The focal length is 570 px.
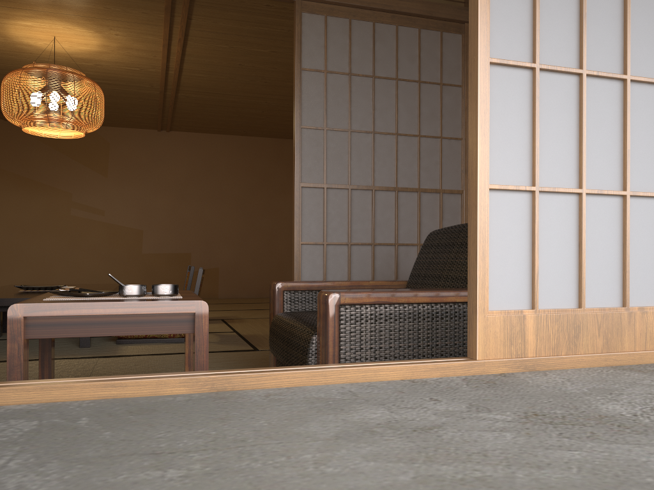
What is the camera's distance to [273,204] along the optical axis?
8.86 meters

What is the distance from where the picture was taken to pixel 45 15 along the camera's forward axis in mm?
4395

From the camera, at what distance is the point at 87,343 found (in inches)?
154

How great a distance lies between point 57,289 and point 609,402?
4.46 metres

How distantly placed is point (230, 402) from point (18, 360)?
34.2 inches

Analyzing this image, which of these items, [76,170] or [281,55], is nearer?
[281,55]

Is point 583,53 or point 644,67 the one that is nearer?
point 583,53

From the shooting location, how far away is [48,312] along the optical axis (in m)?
1.57

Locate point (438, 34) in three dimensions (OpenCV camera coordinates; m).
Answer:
(0.88, -1.74, 4.45)

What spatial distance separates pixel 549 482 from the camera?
65 centimetres

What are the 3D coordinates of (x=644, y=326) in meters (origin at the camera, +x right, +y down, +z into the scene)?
(0.78, 0.17, 1.40)

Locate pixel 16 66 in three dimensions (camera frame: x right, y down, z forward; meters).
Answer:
(-3.05, -1.87, 5.57)

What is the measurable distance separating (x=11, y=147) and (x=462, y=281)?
761 cm

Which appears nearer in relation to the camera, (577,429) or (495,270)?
(577,429)

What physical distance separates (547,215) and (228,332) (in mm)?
2674

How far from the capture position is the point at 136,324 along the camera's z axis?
5.45ft

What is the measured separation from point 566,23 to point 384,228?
1692 millimetres

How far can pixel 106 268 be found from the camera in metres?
8.13

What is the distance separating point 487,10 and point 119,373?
260cm

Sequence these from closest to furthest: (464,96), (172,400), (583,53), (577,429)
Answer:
(577,429) < (172,400) < (583,53) < (464,96)

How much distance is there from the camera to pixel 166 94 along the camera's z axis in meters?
6.52

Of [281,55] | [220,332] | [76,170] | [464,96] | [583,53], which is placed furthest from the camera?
[76,170]

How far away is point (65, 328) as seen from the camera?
160 cm
